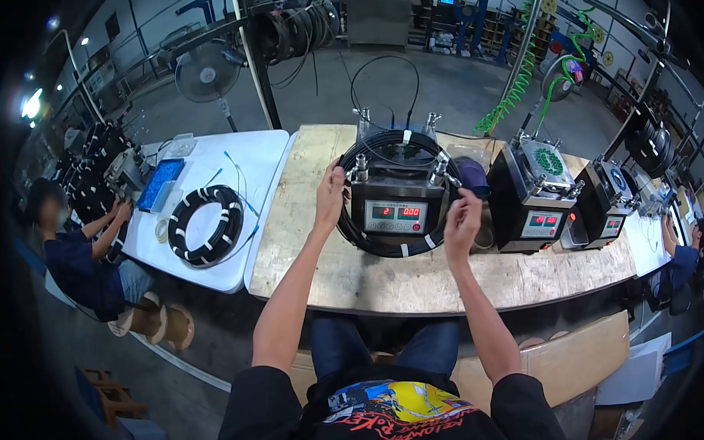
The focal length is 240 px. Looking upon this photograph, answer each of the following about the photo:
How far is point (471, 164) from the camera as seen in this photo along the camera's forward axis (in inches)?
27.05

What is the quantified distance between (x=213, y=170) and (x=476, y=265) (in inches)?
44.01

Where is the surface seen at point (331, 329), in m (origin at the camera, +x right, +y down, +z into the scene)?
(-0.070, 0.345, 0.682)

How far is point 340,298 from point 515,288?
54.1 centimetres

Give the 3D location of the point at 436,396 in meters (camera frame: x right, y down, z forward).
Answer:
(0.157, 0.357, 0.346)

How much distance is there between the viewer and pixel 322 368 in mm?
566

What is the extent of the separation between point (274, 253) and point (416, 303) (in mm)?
441

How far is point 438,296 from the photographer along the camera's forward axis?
60.4 cm

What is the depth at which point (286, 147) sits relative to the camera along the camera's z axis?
3.095 feet

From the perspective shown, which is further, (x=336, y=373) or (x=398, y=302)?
(x=398, y=302)

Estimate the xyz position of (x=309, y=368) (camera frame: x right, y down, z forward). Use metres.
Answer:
(-0.138, 0.456, 0.610)

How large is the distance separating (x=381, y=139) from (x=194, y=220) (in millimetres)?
806

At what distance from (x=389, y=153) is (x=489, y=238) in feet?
1.48

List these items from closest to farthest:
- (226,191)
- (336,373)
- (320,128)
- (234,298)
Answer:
(336,373) → (226,191) → (320,128) → (234,298)

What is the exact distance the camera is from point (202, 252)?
0.66 meters

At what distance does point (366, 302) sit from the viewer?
24.28 inches

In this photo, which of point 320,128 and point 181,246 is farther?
point 320,128

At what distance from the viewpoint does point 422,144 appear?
0.46m

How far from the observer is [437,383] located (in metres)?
0.46

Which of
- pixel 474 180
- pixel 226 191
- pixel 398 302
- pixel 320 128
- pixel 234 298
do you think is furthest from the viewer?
pixel 234 298

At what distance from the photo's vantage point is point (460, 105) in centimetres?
226.1

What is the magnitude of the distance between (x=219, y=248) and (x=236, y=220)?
0.374 feet
